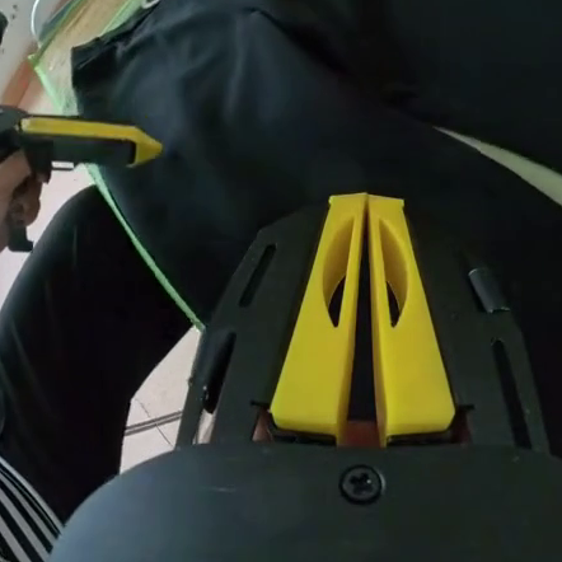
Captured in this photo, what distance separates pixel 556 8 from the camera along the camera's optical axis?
0.230 metres

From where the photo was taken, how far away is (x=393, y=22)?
32.4cm

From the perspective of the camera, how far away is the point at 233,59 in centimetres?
39.5

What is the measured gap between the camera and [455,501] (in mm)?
46

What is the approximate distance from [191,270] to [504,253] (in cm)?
31.9

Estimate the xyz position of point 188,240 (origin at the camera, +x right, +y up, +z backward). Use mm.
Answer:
(-105, 42, -404)

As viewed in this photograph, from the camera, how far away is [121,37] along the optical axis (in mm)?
537

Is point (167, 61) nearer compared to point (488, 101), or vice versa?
point (488, 101)

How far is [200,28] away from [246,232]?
0.323 m

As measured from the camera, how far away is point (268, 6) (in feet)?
1.248

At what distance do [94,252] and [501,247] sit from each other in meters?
0.512

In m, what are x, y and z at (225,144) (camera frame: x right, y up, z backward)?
(-0.068, 0.152, -0.392)

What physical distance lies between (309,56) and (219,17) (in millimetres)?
185

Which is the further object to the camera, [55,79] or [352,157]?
[55,79]

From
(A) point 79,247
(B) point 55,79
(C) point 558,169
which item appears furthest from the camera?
(B) point 55,79

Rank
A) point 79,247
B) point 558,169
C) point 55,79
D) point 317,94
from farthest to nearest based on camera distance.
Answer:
point 55,79, point 79,247, point 317,94, point 558,169

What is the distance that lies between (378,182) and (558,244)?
17.1 cm

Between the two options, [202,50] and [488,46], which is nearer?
[488,46]

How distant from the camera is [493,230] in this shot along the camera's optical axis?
25.9 cm

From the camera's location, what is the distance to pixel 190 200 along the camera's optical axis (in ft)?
1.335

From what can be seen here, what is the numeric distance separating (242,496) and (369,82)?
0.382 m

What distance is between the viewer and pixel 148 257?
0.433 meters

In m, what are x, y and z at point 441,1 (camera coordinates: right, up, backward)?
(0.173, 0.319, -0.297)
